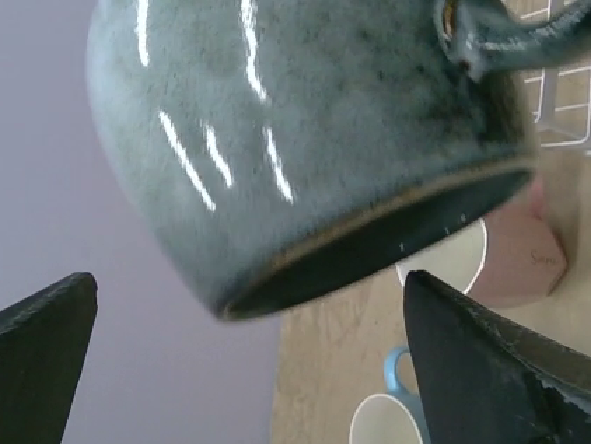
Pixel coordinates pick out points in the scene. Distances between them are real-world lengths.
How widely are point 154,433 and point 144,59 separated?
2.132 feet

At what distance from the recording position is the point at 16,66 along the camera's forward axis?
22.62 inches

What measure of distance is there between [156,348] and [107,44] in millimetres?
605

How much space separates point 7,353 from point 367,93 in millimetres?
79

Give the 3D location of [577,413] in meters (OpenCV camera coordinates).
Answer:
(0.034, 0.023, 0.067)

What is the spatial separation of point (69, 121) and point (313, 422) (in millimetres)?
452

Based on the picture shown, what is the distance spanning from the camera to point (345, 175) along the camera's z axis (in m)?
0.091

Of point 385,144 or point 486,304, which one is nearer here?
point 385,144

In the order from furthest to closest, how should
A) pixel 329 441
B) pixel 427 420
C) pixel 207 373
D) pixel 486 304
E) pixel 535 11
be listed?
pixel 207 373
pixel 329 441
pixel 535 11
pixel 486 304
pixel 427 420

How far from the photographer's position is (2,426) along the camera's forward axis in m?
0.097

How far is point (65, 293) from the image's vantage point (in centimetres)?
12.7

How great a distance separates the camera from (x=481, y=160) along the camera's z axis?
9.4 cm

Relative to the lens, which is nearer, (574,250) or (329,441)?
(574,250)

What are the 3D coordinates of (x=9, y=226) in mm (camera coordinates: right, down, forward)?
(-308, 4, 574)

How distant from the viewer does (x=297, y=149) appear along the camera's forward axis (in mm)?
91

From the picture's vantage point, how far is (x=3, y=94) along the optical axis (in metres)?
0.568

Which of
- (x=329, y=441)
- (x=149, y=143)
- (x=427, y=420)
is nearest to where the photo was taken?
(x=149, y=143)

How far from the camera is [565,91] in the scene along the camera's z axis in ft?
1.432

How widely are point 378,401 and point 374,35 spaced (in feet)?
1.253

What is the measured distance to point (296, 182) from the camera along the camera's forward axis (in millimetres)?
92

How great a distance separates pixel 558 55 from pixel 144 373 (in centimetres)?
64.8

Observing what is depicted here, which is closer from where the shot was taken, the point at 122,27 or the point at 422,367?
the point at 122,27

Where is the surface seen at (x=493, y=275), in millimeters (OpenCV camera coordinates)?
(129, 34, 359)
